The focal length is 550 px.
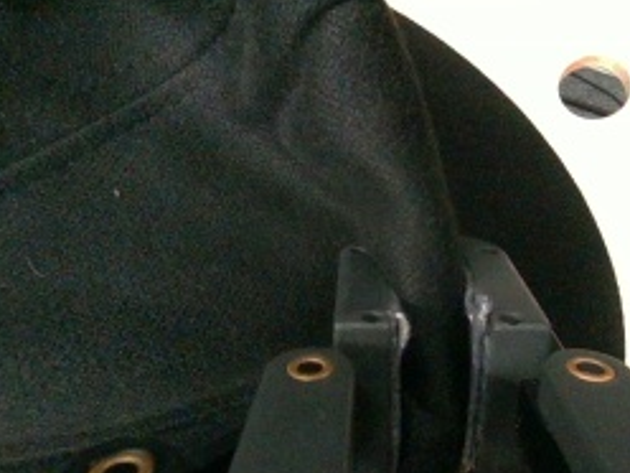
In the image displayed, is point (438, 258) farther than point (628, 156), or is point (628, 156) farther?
point (628, 156)

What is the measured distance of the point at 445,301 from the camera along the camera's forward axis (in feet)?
0.296

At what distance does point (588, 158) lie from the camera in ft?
1.218

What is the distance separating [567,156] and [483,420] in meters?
0.343

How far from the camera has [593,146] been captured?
372 mm

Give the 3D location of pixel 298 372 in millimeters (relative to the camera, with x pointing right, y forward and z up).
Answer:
(-2, 75, -19)

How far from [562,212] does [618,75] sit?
28.5cm

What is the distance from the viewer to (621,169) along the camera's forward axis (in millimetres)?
363

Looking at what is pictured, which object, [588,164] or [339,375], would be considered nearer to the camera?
[339,375]

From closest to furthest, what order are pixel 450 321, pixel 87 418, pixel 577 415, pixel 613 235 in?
pixel 577 415
pixel 450 321
pixel 87 418
pixel 613 235

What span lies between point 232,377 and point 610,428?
0.104 meters

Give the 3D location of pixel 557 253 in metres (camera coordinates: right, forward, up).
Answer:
(0.069, 0.151, -0.005)

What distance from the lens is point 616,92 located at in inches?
14.74

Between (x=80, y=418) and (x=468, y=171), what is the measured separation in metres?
0.123

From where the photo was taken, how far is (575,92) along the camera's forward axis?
383 millimetres

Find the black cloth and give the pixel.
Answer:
(80, 207)

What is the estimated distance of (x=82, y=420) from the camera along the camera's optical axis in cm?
14.2

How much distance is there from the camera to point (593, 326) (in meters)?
0.148
